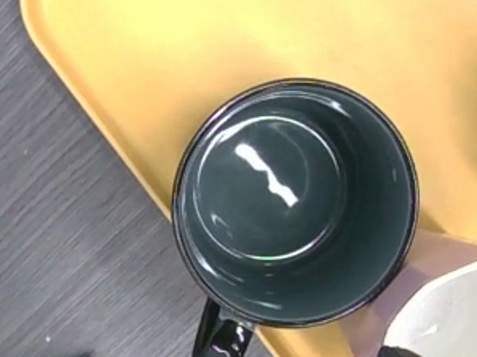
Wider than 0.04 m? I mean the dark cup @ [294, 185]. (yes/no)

yes

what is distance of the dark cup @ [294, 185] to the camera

0.324 m

